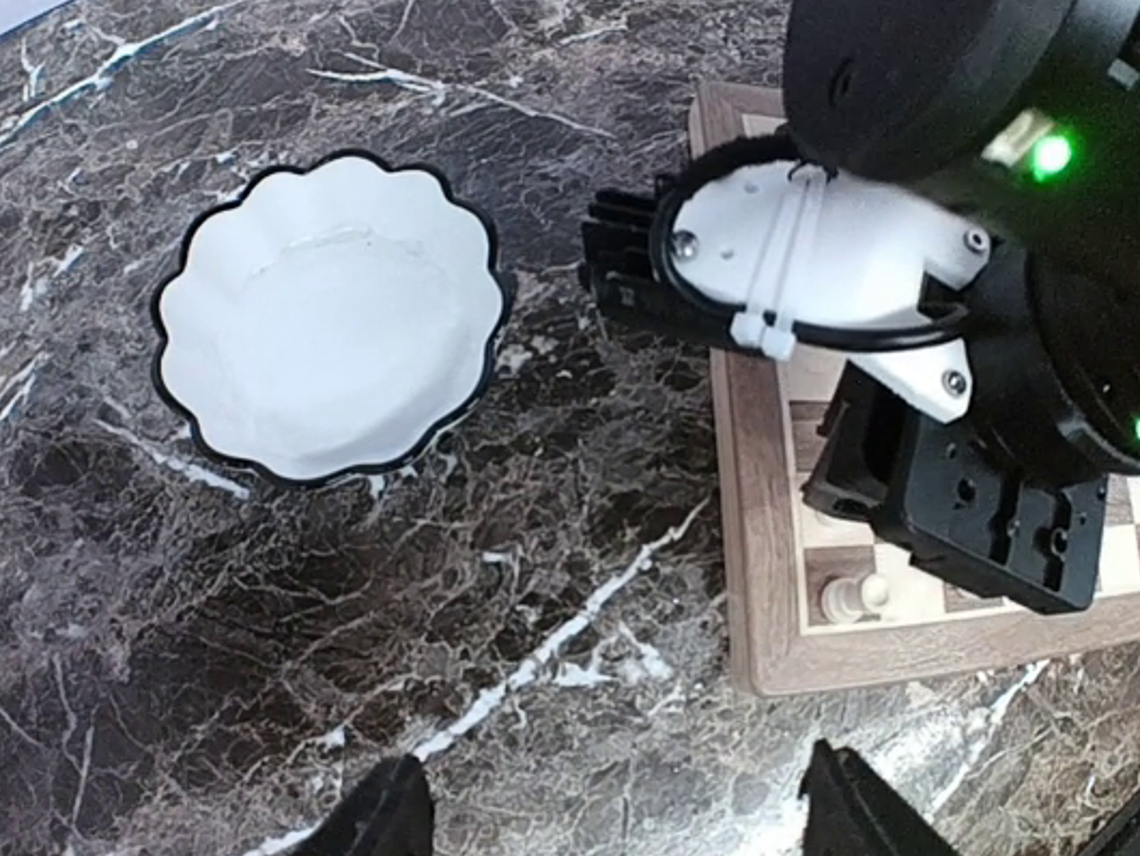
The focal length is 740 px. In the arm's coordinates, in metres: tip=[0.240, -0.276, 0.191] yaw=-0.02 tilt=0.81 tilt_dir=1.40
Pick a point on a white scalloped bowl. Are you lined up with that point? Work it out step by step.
White scalloped bowl: at (330, 312)
Spot straight below the gripper: (539, 724)
Offset right in the image: about -0.091 m
Offset up in the image: about 0.161 m
Image right, in the arm's axes = (cos(yaw), sin(yaw)) = (cos(-0.02), sin(-0.02)) = (1.000, -0.020)
Image up, in the arm's axes = (-sin(yaw), cos(yaw)) = (0.020, 1.000)
Move = offset right * image right + offset up * image up = -0.091 * (1.000, -0.020) + 0.161 * (0.020, 1.000) = (-0.088, 0.163) m
New position = tip + move = (0.240, -0.276) + (-0.088, 0.163) = (0.152, -0.113) m
Distance to move = sqrt((-0.088)^2 + 0.163^2) = 0.185 m
Lined up (within 0.02 m)? 0.185 >= 0.02, so no
